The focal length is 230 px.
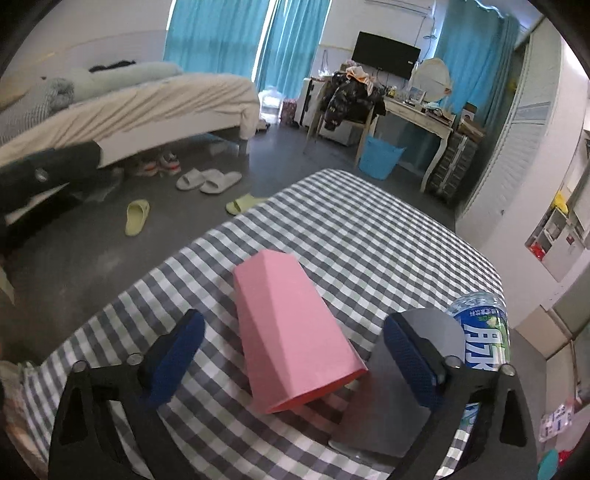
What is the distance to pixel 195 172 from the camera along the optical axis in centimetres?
115.5

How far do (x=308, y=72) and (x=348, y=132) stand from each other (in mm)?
1208

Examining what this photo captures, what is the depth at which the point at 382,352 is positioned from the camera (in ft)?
0.380

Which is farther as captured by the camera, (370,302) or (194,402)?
(370,302)

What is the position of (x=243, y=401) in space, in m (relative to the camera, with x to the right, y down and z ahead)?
(-0.034, 0.099, 0.122)

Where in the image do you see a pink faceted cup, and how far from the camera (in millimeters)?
[291,332], 106 millimeters

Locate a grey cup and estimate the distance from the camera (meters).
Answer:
(391, 399), 0.087 meters

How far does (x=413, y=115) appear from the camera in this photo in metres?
1.583

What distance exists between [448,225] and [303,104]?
197.5 cm

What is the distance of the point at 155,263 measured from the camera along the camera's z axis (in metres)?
0.756

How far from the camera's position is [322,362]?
0.097 m

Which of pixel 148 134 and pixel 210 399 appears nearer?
pixel 210 399

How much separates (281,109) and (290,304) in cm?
284.1

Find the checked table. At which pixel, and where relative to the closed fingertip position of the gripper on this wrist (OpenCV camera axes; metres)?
[369, 229], offset (0.095, -0.061, 0.156)

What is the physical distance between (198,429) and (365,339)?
5.72 inches

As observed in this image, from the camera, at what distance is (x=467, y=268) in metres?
0.275

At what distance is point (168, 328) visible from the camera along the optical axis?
0.143 meters

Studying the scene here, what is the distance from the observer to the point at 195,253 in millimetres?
200

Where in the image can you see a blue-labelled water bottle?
(483, 340)

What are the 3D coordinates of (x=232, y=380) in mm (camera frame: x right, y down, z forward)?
(-42, 89, 130)

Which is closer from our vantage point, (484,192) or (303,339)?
(303,339)
